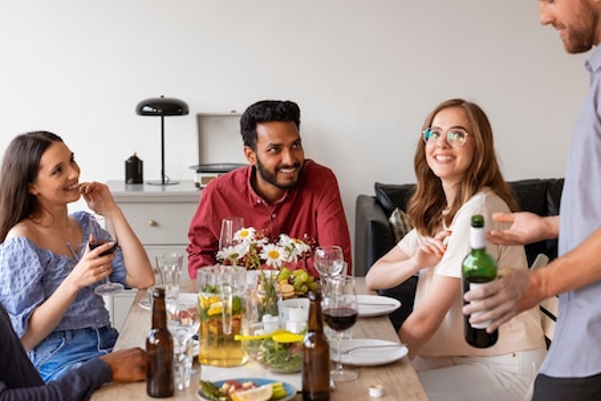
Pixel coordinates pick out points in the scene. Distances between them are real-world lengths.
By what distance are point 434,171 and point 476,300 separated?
1006 mm

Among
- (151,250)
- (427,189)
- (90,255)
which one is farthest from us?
(151,250)

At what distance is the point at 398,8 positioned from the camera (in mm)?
5048

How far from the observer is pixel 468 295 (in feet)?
6.30

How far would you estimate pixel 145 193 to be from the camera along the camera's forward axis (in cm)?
457

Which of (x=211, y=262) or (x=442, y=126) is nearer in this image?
(x=442, y=126)

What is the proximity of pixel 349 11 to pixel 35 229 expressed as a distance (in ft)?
8.69

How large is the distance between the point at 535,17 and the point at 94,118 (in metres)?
2.35

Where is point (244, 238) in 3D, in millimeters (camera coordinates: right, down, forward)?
(-153, 104, 2665)

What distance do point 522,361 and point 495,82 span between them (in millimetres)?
2673

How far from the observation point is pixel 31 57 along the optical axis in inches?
194

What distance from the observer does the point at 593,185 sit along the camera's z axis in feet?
6.45

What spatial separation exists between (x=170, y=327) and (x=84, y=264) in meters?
0.44

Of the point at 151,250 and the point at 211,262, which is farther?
the point at 151,250

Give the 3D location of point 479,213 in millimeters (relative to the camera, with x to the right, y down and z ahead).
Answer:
(498, 35, 2710)

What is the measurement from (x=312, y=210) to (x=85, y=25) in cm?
208

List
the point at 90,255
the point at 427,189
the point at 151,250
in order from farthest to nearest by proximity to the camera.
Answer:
the point at 151,250 > the point at 427,189 > the point at 90,255

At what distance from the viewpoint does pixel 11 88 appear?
495 cm

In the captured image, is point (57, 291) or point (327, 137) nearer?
point (57, 291)

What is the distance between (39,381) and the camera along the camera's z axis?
2206 millimetres

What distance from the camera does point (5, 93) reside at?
195 inches

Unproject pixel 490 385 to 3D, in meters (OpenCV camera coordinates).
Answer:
(0.52, 0.51, 2.68)

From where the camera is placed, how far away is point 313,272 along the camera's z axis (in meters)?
3.22
